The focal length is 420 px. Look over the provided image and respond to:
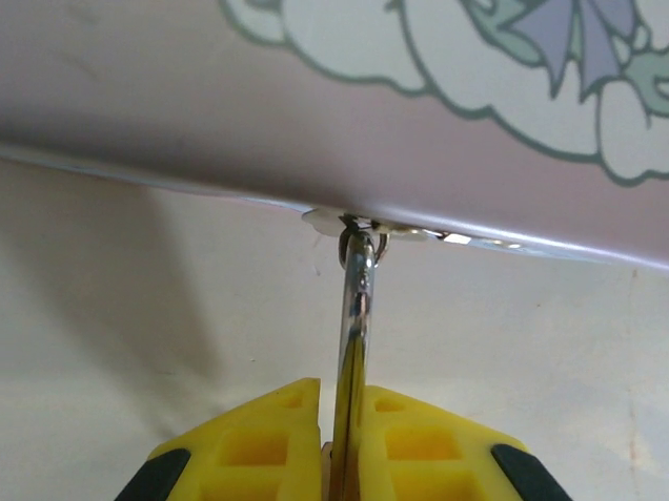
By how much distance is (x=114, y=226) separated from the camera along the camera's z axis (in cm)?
9.2

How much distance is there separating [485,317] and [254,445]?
90 mm

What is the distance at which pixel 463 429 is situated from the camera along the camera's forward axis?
2.72 inches

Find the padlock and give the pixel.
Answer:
(355, 346)

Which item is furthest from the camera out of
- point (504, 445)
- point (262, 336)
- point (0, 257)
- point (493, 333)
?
point (493, 333)

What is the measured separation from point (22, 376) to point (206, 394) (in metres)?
0.039

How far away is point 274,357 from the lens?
0.109 m

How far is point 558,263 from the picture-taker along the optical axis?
0.145m

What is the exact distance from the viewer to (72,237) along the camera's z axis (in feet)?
0.293

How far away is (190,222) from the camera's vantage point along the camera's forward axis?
0.322 ft

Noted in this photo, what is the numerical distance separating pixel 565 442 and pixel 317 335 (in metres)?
0.112

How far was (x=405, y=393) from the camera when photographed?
4.93 inches

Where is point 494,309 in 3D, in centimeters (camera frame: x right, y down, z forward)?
(5.3, 1.9, 13.6)

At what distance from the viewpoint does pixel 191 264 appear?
99 mm

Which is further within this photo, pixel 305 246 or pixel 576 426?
pixel 576 426

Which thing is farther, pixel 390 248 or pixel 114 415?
pixel 390 248

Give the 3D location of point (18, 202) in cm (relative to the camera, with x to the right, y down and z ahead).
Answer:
(-6.6, -1.0, 8.5)

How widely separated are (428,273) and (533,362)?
57 mm
